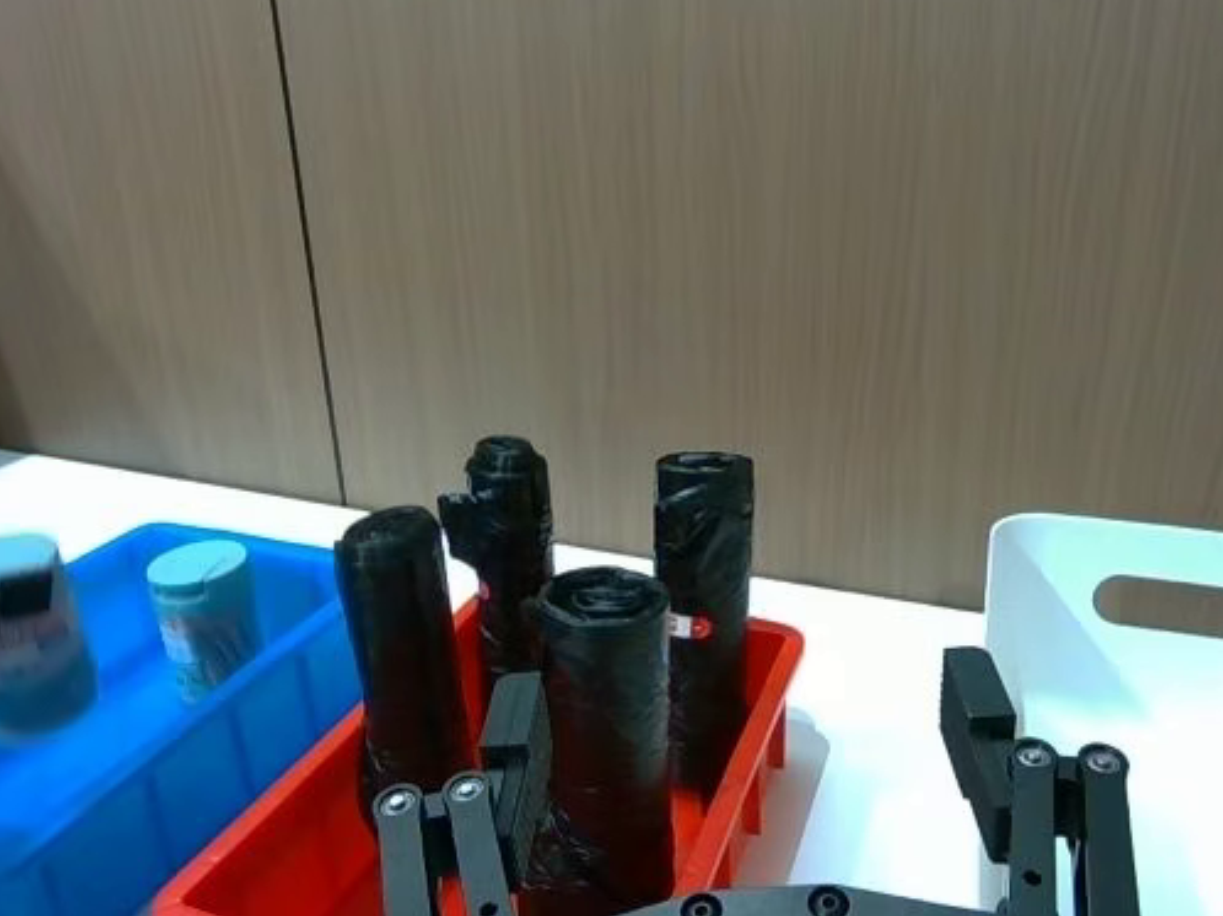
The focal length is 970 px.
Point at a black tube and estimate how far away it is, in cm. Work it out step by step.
Location: (391, 551)
Edges: (358, 668), (456, 658)
Size in pixels = √((456 − 358)² + (668 − 658)²) = 99 px
Physical size ≈ 3.8 cm
Depth = focal length × physical size ÷ size in pixels = 970 × 3.8 ÷ 99 = 37.2 cm
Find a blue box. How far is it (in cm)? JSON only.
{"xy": [69, 826], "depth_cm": 35.6}
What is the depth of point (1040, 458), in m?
0.578
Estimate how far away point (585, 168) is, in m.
0.610
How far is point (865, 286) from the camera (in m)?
0.578
